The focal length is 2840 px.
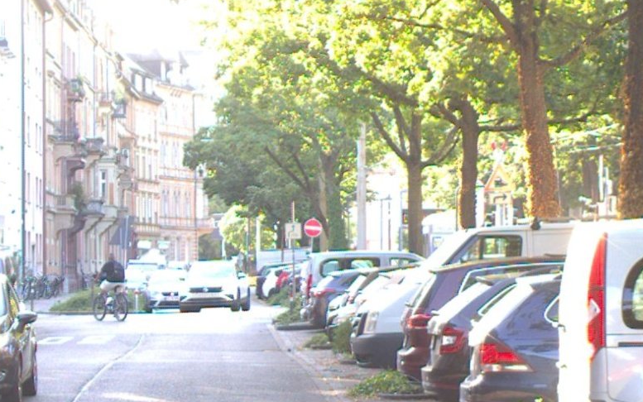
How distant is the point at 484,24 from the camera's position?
44271mm

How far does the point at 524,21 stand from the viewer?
4297 centimetres

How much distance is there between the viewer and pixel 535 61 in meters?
48.2

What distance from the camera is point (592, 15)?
44.8 meters
